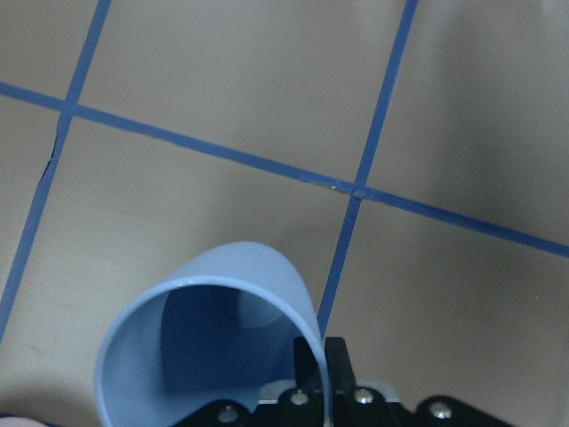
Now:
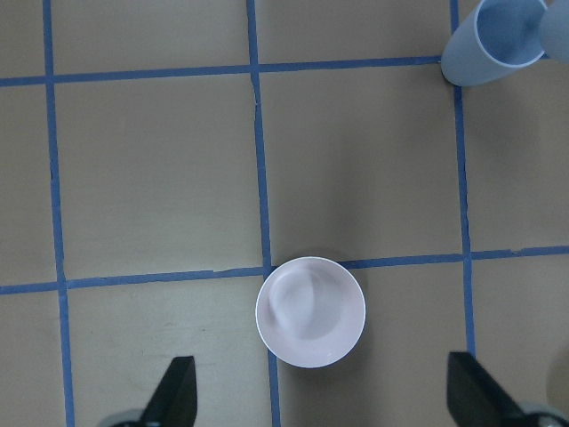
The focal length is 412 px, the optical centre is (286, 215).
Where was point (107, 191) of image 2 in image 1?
out of view
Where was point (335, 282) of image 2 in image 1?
out of view
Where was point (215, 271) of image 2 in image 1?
out of view
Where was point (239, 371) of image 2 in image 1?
out of view
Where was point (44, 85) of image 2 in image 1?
out of view
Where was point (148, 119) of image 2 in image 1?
out of view
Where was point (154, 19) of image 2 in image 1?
out of view
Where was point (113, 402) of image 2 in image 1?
out of view
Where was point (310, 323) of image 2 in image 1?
out of view
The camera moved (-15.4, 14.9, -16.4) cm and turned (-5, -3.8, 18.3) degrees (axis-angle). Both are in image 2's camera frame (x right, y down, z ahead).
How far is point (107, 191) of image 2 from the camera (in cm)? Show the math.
Match in image 1: out of view, so can't triangulate
Depth by eye: about 48.3 cm
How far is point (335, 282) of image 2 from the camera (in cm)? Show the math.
Match in image 1: out of view, so can't triangulate
Depth by eye: about 47.5 cm
